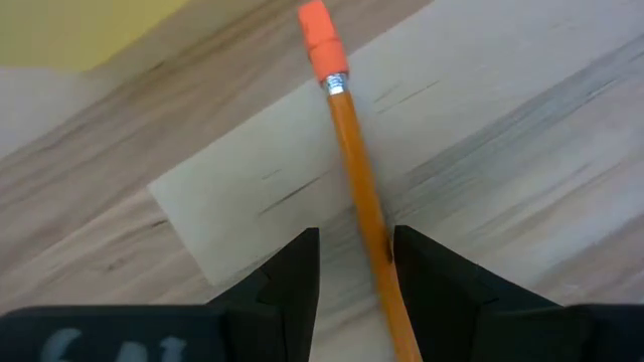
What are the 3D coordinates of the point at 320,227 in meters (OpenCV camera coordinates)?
(-0.002, 0.015, 0.114)

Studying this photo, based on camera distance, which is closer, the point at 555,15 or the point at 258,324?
the point at 258,324

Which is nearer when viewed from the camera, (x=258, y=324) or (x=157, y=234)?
(x=258, y=324)

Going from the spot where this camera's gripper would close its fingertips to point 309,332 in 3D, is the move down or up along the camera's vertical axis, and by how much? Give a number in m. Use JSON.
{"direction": "down", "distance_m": 0.020}

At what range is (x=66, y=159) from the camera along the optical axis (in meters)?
0.11

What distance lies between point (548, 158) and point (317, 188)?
0.08m

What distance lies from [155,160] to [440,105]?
3.91 inches

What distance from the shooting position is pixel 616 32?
0.10m

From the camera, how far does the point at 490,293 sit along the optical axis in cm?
6.2

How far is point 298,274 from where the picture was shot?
72 millimetres

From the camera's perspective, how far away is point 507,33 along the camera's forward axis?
0.11 metres

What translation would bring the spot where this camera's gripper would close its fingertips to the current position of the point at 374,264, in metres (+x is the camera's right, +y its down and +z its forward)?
(0.007, 0.008, 0.000)

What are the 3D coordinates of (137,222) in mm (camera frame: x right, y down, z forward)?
(-67, 14, 115)

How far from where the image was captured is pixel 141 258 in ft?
0.38

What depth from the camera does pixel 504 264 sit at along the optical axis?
11.3cm

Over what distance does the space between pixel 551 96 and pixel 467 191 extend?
1.64 inches

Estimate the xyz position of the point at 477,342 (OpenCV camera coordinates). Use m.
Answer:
(0.027, 0.029, 0.058)

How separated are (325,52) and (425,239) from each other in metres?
0.06

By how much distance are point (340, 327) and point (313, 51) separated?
0.10 m

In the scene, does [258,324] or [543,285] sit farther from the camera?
[543,285]

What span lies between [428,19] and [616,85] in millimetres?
66

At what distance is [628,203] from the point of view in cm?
11.0

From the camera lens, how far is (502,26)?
0.11 meters

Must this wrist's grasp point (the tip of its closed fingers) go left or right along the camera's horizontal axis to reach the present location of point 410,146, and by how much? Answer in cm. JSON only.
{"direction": "right", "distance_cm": 1.8}

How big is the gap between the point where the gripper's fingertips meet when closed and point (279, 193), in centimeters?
3.1
